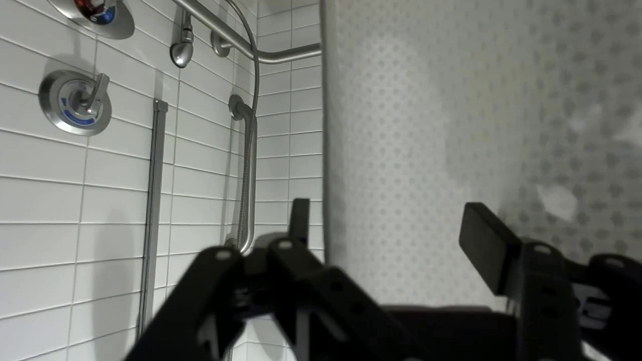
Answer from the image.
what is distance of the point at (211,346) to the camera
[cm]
8.7cm
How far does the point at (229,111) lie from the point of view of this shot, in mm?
1139mm
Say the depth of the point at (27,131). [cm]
62.2cm
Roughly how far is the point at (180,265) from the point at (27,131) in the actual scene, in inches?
17.4in
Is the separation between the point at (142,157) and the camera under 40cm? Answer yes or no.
no
